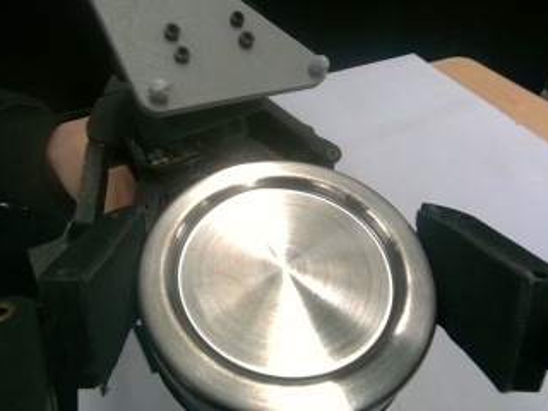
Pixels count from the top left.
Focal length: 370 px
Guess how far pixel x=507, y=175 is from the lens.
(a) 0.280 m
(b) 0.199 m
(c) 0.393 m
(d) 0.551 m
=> c
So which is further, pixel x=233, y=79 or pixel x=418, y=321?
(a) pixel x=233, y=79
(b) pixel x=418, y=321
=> a
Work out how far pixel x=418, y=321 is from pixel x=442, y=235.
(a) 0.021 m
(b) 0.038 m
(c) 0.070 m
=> a
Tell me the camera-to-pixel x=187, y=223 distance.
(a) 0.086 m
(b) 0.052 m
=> a
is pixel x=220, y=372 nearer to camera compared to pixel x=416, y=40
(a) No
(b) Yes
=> b
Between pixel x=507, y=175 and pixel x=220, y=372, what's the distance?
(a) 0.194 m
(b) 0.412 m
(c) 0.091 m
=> b
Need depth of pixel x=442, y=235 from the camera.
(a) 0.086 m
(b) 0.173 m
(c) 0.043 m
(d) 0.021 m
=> a
